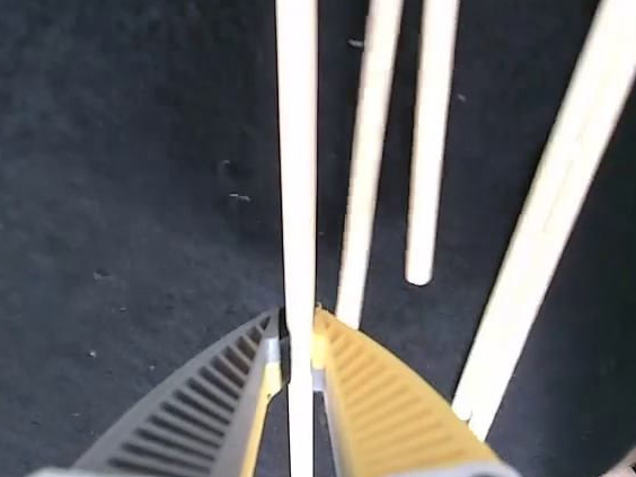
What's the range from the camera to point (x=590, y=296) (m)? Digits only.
0.146
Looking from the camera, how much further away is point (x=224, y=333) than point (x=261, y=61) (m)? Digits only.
0.033
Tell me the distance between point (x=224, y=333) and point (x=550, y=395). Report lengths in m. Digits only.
0.104
